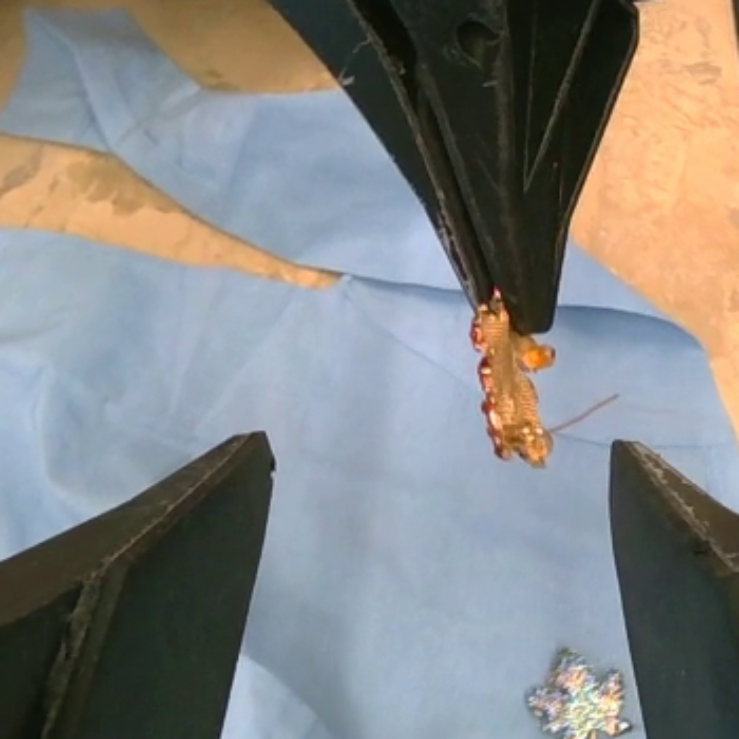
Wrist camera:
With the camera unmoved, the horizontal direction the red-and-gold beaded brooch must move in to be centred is left.
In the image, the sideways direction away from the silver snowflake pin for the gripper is left.
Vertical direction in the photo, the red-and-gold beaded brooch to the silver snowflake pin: down.
